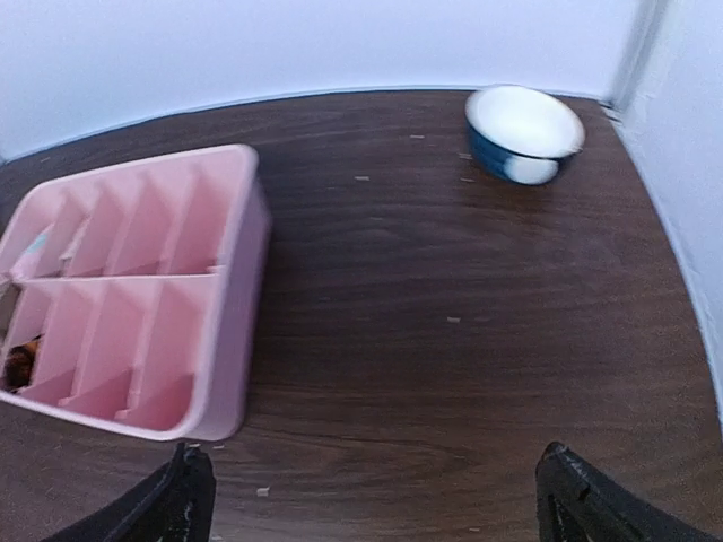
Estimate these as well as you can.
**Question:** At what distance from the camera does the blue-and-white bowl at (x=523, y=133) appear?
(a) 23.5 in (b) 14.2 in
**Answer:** (b)

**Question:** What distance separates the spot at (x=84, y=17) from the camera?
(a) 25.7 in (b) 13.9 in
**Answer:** (b)

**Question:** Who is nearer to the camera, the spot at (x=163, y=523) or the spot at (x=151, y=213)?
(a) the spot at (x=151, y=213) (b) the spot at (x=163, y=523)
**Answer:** (b)

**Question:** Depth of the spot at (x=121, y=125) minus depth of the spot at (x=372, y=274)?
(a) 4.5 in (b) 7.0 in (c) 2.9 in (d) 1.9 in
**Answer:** (b)

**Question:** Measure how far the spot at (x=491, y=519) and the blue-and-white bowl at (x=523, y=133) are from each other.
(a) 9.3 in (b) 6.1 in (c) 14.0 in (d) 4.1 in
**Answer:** (c)

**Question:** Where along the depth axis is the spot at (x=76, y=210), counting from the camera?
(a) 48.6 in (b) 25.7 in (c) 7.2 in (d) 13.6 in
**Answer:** (d)

